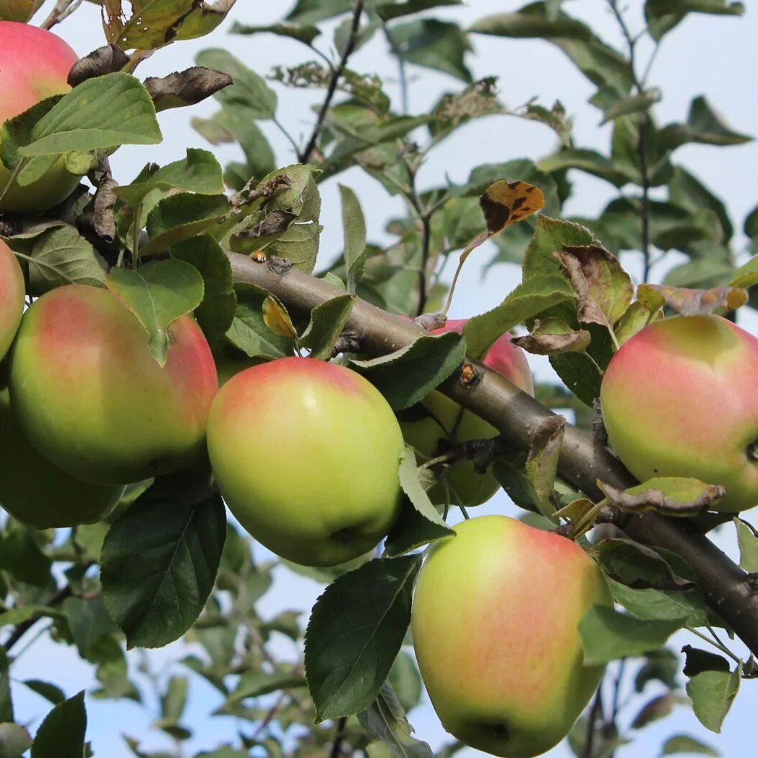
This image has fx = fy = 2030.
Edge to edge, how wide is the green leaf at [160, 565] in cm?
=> 4.5 cm
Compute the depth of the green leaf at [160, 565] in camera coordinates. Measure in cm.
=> 79.0 cm
